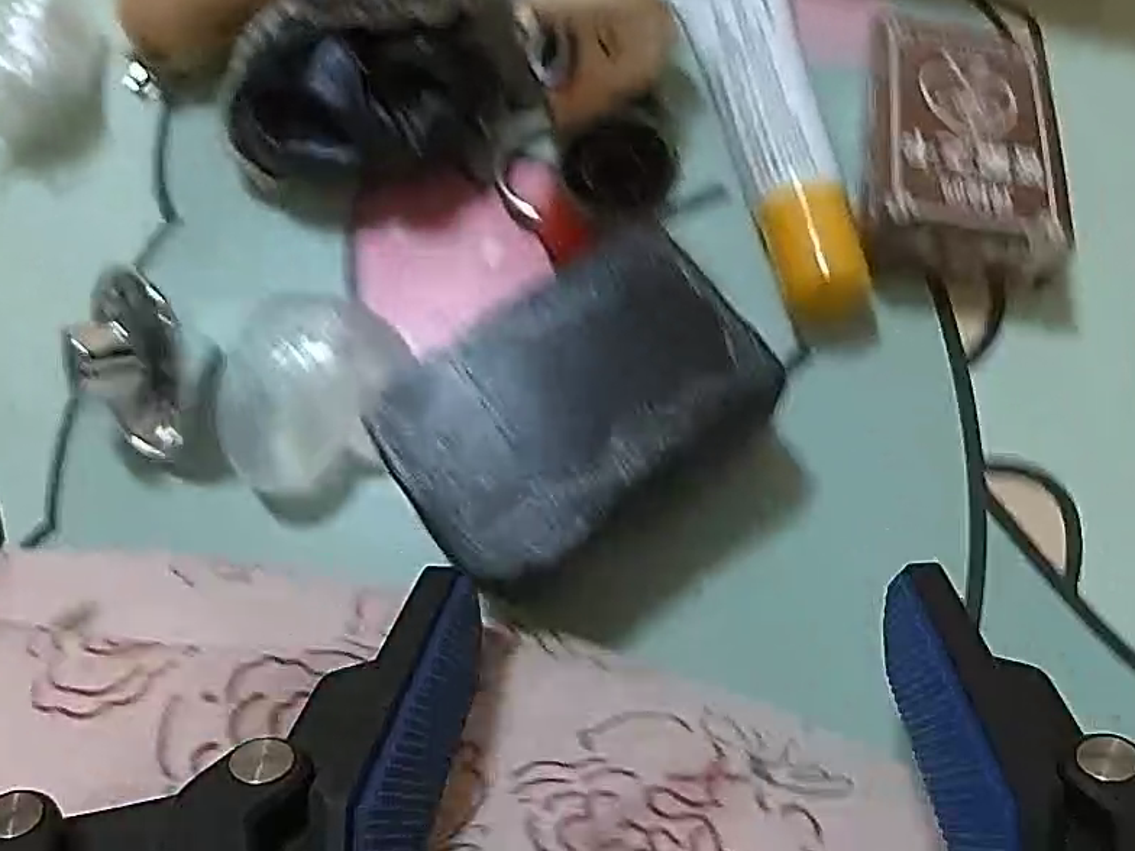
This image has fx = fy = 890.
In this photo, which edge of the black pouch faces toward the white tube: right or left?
Right
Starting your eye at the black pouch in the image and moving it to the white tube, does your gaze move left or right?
Right
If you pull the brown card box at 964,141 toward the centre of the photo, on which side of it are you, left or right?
Left
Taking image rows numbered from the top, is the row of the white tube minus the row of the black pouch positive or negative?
Negative
